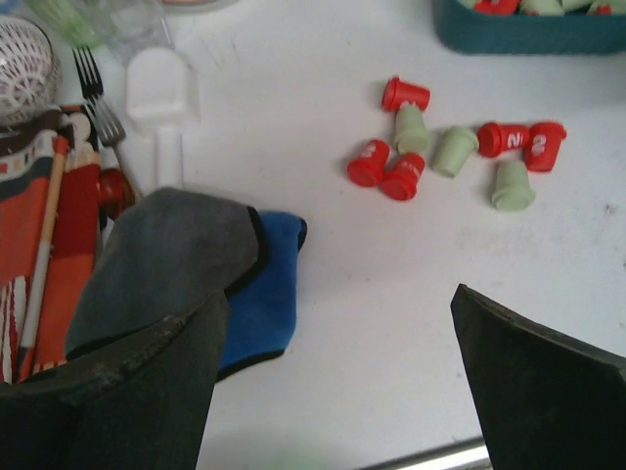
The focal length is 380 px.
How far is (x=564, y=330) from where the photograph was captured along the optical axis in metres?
0.35

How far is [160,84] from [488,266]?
14.47 inches

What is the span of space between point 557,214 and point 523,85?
15.0cm

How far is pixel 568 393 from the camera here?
74 millimetres

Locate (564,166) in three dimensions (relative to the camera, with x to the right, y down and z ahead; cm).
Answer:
(25.8, -7.1, 38.9)

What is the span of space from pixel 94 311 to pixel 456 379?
312 mm

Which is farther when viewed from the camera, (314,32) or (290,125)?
(314,32)

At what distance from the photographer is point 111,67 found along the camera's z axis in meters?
0.43

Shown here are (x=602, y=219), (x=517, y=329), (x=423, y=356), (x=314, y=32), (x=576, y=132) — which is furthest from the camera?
(x=314, y=32)

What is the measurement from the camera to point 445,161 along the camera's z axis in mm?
367

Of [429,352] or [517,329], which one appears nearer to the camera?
[517,329]

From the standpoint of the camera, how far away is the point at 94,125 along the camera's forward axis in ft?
1.34

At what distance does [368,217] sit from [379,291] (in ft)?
0.24

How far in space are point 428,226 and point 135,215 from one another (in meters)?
0.28

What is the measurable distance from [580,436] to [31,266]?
1.325 feet

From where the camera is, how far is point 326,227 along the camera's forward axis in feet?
1.24

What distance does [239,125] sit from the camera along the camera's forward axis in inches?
16.24

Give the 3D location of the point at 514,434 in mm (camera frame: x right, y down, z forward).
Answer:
(49, 48, 92)

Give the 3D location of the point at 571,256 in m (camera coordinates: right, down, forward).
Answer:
(0.248, 0.019, 0.364)

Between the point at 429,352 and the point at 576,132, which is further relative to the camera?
the point at 576,132

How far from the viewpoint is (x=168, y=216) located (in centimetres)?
34.5

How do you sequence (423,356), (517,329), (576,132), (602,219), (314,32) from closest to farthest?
(517,329) < (423,356) < (602,219) < (576,132) < (314,32)

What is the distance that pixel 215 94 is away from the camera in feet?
1.39
